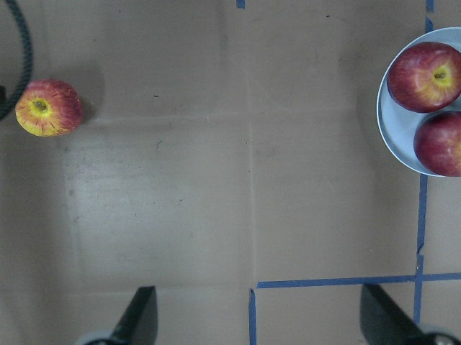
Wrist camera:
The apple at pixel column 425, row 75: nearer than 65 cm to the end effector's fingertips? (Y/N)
Y

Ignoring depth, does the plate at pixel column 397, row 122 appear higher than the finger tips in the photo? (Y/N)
Y

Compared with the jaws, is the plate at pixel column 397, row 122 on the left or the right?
right

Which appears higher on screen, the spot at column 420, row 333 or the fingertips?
the fingertips

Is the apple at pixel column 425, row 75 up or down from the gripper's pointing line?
up

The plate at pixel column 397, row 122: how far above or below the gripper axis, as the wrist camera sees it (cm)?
up: 9.5

